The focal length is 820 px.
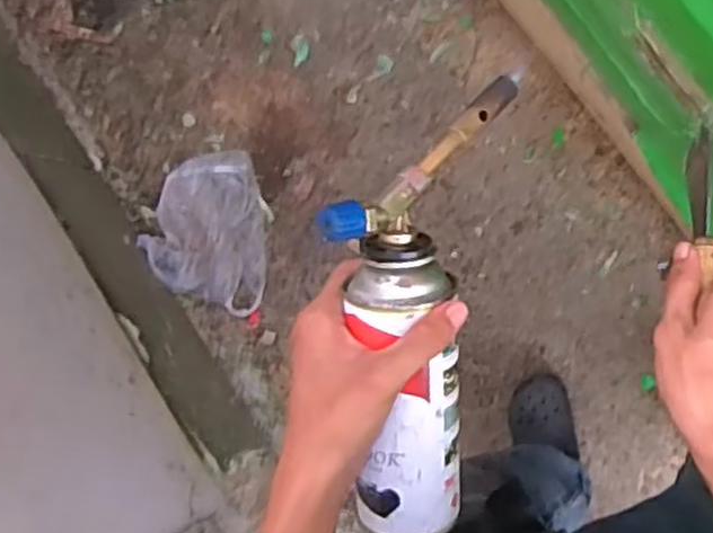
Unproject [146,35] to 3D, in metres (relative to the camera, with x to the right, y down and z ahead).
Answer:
(-0.357, -0.398, 1.491)

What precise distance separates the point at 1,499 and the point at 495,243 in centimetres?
82.4

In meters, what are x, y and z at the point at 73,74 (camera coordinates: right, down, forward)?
(-0.492, -0.336, 1.533)

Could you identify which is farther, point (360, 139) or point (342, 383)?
point (360, 139)

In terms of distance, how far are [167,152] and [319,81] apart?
298 millimetres

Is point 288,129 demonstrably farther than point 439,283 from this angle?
Yes

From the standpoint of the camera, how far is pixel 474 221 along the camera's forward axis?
4.460ft

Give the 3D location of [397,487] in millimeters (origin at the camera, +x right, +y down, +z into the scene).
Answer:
(25, 130, 476)

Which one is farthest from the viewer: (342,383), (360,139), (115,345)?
(360,139)

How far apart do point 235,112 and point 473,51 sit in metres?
0.422

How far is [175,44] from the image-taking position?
4.854 ft

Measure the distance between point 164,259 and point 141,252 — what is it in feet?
0.122

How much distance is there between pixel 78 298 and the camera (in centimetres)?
118.7

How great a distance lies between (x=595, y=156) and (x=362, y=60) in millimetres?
422

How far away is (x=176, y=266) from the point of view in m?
1.428

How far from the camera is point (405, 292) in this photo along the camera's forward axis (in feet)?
1.458

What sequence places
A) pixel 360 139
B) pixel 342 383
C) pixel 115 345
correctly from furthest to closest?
pixel 360 139
pixel 115 345
pixel 342 383

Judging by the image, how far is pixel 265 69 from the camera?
1.443 metres

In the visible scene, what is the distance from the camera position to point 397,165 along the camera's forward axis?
1.412m

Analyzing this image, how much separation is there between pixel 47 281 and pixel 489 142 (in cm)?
70.4

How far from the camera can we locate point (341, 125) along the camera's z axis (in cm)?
141.5

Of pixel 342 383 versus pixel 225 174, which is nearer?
pixel 342 383

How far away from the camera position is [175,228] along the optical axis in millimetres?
1447
